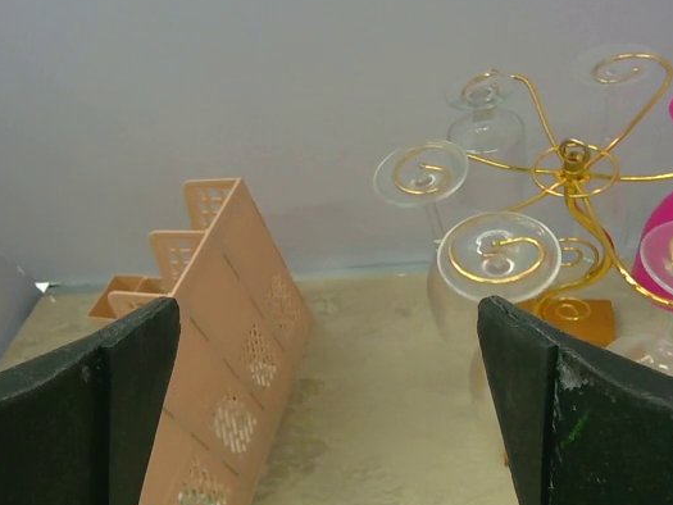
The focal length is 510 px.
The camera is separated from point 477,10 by 503 millimetres.
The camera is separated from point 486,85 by 415 millimetres.
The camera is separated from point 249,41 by 558 millimetres.
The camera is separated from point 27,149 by 720 millimetres.
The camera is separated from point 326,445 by 606 millimetres.
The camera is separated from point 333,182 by 691 millimetres.
